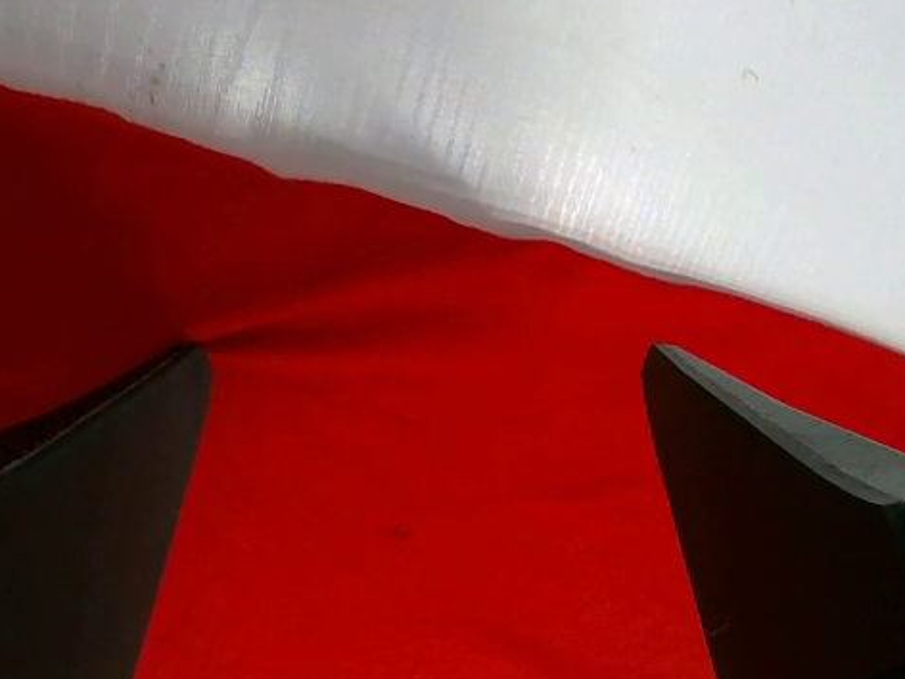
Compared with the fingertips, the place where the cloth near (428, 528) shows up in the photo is lower.
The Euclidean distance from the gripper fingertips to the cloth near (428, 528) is 2.9 in.
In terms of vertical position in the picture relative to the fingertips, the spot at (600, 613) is further down.
